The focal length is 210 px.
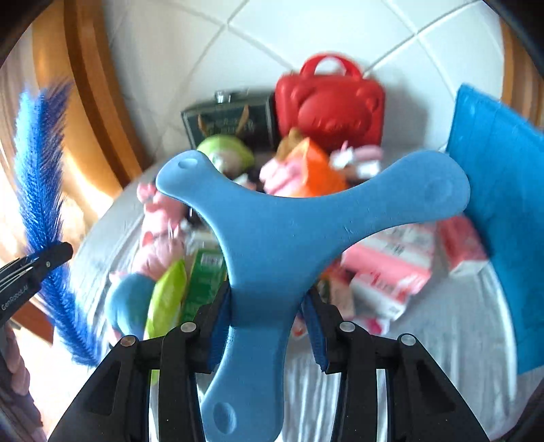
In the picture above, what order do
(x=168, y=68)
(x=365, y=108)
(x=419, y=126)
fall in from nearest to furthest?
(x=365, y=108) < (x=168, y=68) < (x=419, y=126)

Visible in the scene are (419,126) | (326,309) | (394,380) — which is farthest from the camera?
(419,126)

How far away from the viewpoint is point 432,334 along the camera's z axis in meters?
0.212

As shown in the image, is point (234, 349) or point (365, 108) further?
point (365, 108)

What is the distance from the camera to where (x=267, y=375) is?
86 millimetres

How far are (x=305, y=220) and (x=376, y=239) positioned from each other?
0.156 metres

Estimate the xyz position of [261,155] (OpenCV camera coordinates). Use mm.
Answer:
(-18, -221, 578)

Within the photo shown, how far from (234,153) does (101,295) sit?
414mm

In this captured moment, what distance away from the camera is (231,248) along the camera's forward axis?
0.114m

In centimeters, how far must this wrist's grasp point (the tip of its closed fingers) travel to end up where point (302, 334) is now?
16.6

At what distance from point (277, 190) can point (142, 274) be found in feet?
0.725

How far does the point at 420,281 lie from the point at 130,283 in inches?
14.54

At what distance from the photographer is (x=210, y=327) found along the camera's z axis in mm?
77

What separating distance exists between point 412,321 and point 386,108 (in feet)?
2.046

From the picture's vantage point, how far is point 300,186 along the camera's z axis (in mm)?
233

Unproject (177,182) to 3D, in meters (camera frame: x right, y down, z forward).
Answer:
(-0.064, -0.035, 0.136)

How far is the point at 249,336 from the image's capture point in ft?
0.319

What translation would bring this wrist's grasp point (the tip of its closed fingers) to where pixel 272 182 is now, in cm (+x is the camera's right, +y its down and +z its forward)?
(0.4, -9.8, 12.4)

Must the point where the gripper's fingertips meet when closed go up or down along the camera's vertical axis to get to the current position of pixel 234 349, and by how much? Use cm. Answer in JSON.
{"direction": "down", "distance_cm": 2.3}

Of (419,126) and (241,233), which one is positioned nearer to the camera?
(241,233)

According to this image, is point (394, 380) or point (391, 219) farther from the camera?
point (391, 219)

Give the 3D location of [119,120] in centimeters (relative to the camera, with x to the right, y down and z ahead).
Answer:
(-51.1, -38.5, 50.9)

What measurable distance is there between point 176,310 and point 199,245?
0.344ft

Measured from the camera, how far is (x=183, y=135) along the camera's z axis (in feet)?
2.187

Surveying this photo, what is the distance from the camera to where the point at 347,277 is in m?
0.270

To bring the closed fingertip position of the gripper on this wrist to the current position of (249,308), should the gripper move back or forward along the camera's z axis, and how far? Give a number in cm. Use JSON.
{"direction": "back", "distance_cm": 2.6}

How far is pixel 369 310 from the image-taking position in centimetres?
26.3
